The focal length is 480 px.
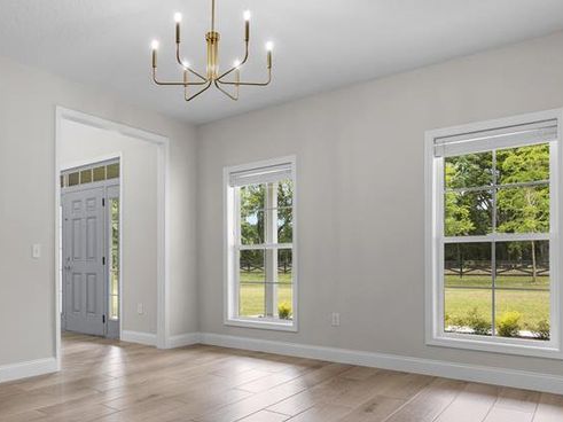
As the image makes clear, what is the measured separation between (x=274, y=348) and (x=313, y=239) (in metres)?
1.26

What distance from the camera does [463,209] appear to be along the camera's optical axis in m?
4.52

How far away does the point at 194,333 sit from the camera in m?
5.73

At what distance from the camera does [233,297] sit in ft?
18.6

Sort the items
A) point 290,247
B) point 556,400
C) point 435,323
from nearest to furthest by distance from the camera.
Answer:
point 556,400 → point 435,323 → point 290,247

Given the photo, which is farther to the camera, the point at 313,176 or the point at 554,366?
the point at 313,176

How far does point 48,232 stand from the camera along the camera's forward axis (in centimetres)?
405

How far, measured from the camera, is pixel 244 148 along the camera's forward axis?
5668 millimetres

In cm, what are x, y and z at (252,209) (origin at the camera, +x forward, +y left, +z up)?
(571, 37, 1)

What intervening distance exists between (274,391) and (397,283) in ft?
5.31

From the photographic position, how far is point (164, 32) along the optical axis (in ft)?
11.9

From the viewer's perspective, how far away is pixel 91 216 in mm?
6381

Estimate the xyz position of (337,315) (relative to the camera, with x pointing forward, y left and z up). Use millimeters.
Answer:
(4866, -528, -1056)

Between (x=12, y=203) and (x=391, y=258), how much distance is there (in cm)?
342

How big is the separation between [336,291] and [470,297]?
3.82 ft

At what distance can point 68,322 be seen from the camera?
650 cm

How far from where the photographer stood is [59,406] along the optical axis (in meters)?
2.98

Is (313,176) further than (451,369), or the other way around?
(313,176)

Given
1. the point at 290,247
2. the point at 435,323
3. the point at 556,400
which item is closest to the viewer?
the point at 556,400

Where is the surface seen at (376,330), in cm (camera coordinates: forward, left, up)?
(464, -86, -114)

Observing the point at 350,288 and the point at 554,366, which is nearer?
the point at 554,366

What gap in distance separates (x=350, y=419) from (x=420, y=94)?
9.64 feet

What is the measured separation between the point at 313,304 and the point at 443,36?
103 inches
